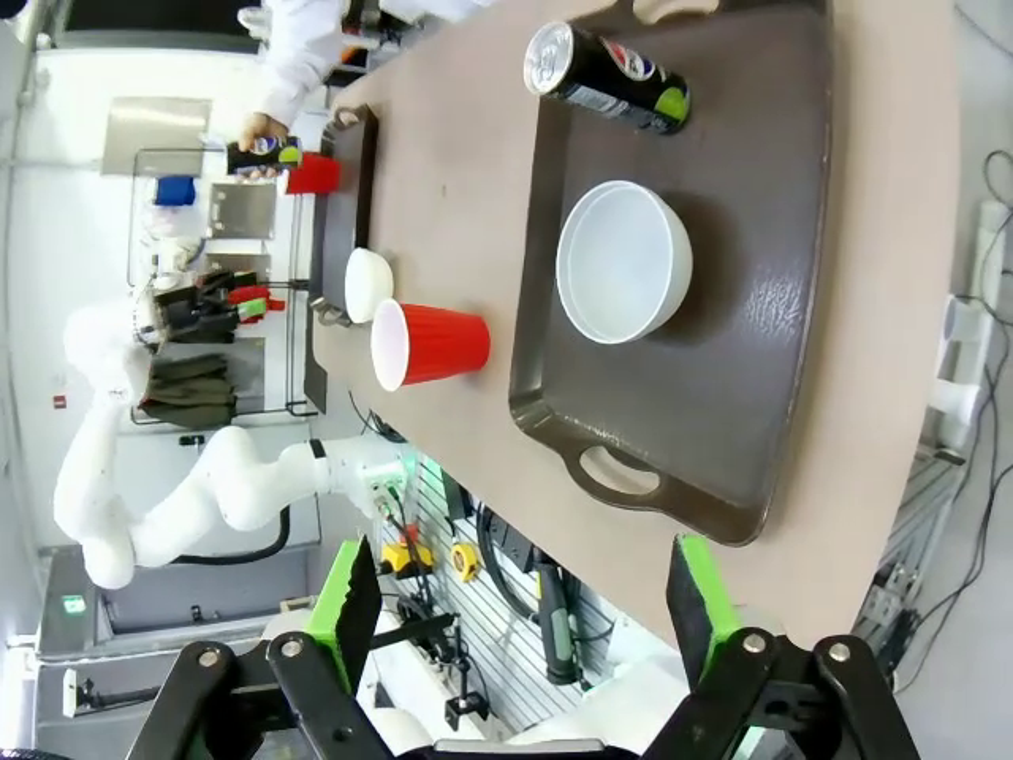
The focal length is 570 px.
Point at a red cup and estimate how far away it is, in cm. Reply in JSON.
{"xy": [420, 344], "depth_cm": 57.1}
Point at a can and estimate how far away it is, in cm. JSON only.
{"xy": [575, 67], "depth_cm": 31.1}
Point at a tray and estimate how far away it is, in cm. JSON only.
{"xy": [690, 404], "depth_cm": 40.4}
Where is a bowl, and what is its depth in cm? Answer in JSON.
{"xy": [624, 260], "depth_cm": 43.1}
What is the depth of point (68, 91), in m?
2.82
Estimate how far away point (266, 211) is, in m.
3.91
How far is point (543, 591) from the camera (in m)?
0.74
